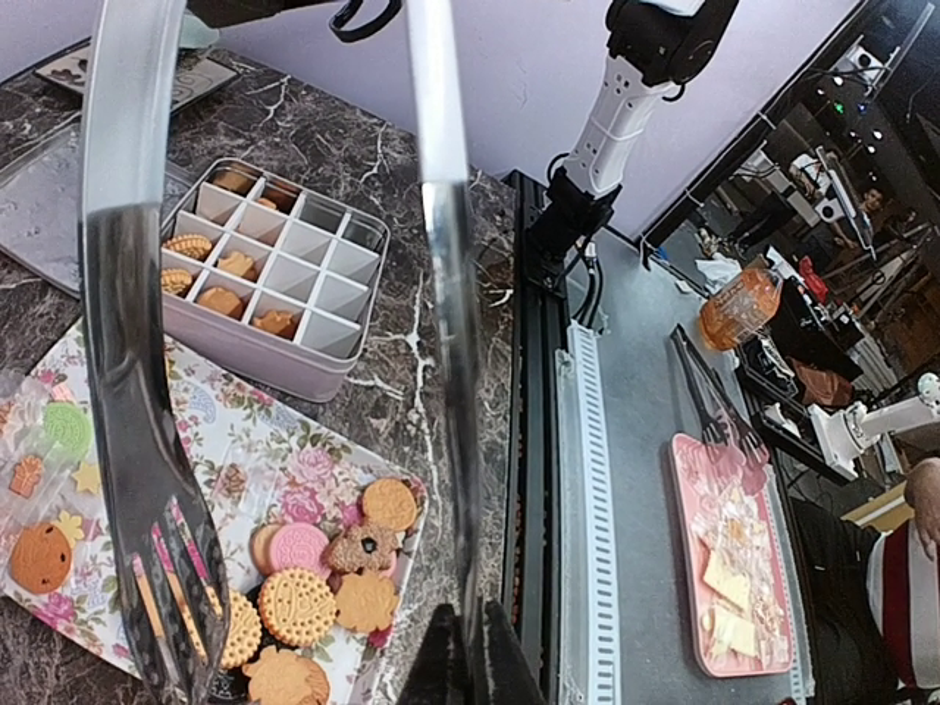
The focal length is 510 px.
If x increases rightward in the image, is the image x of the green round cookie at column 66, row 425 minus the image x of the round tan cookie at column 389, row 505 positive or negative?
Negative

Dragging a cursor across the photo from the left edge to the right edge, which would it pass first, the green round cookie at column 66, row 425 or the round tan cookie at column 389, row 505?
The green round cookie

